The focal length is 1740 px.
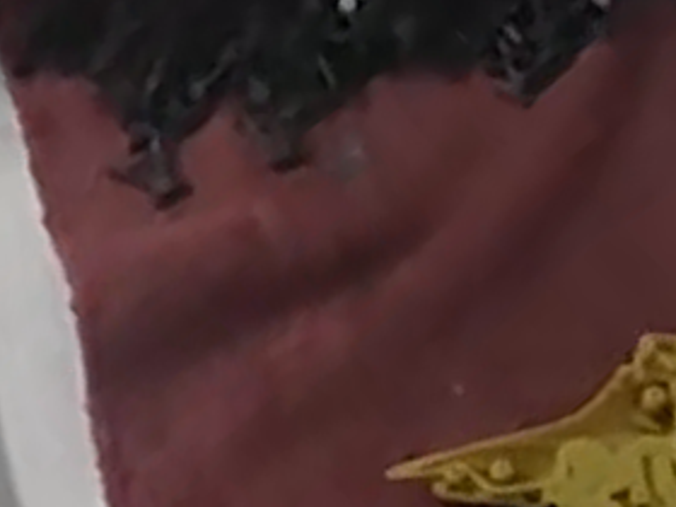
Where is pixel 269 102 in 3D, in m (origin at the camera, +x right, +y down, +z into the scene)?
(-0.021, -0.046, 0.541)

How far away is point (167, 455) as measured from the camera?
471 mm

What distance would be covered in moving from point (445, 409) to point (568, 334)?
44mm

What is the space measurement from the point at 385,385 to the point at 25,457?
9.8 cm

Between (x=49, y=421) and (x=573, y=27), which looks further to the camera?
(x=573, y=27)

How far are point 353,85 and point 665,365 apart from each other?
0.139 metres

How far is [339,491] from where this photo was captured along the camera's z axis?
466mm

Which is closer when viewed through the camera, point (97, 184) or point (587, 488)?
point (587, 488)

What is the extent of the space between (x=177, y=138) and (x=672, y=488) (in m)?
0.185

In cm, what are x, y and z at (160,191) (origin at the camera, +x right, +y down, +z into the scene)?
(-5.2, -1.8, 52.4)

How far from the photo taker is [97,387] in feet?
1.564

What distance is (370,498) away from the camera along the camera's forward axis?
1.521ft

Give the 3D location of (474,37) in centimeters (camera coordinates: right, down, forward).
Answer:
(4.3, -6.9, 55.2)

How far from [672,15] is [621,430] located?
161 millimetres

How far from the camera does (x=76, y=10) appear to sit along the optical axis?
54.9 centimetres

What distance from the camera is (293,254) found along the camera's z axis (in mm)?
503

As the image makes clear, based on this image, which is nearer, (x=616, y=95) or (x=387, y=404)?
(x=387, y=404)

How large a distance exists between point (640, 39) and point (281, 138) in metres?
0.122

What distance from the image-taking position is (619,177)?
52.9cm

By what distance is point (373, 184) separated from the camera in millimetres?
523

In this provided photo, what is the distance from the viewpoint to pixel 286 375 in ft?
1.586
